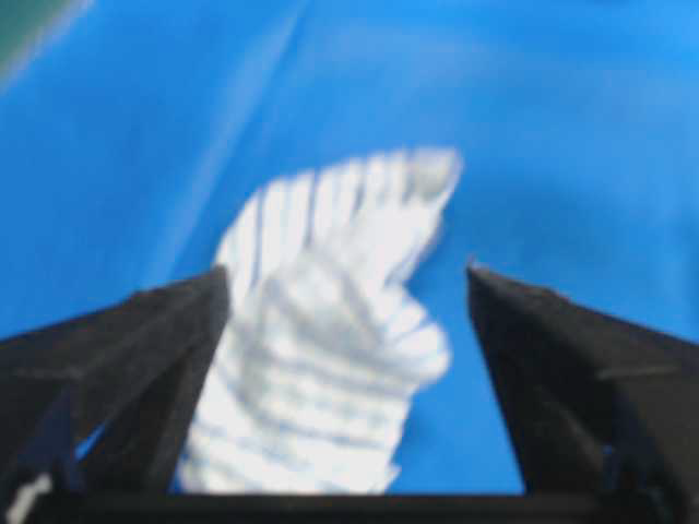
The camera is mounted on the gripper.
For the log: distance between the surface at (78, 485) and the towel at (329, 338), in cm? 23.0 centimetres
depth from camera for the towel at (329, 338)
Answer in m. 0.323 metres
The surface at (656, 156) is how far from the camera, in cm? 44.8 centimetres
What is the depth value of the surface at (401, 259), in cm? 35.1 centimetres
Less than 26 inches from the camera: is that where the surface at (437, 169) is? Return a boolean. True
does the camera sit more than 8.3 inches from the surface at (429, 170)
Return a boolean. True
